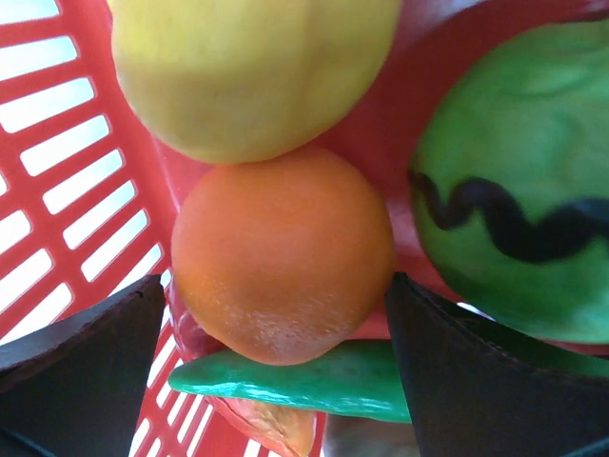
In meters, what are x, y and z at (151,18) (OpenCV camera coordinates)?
(-0.033, -0.045, 0.086)

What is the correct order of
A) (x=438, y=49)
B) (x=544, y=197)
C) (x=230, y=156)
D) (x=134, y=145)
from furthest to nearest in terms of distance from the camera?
(x=134, y=145), (x=438, y=49), (x=230, y=156), (x=544, y=197)

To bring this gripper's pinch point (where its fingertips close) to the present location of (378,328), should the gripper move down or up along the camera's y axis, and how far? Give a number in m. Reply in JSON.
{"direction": "down", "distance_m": 0.021}

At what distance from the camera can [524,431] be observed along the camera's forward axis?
68 mm

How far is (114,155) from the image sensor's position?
0.160 m

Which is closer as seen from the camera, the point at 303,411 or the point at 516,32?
the point at 516,32

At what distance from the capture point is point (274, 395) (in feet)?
0.503

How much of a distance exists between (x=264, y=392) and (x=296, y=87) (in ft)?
0.369

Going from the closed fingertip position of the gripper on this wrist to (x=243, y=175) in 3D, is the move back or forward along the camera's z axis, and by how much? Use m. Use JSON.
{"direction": "back", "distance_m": 0.028}

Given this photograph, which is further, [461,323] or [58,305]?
[58,305]

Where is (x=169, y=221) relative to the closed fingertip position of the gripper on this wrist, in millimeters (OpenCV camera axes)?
(-52, -22, 39)

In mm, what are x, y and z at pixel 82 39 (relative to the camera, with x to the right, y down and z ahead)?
(-81, -69, 144)

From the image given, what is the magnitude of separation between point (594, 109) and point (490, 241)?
30 millimetres

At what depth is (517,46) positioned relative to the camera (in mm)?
97

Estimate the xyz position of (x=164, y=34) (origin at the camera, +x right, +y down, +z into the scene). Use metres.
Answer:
(-0.030, -0.041, 0.086)

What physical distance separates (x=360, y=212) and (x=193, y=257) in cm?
5.1

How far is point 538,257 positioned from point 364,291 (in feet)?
0.163

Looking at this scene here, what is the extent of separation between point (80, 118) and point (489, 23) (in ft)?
0.459

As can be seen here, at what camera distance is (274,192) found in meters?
0.117

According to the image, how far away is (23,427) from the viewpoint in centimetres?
6.4

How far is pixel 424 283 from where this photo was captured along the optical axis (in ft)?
0.588

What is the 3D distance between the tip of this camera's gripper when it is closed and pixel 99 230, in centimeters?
7.0

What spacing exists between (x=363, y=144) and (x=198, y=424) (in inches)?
6.62

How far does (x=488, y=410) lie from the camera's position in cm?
7.9

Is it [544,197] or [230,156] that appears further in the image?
[230,156]

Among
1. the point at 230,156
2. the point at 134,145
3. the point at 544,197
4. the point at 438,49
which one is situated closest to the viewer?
the point at 544,197

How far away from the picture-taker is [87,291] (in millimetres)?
146
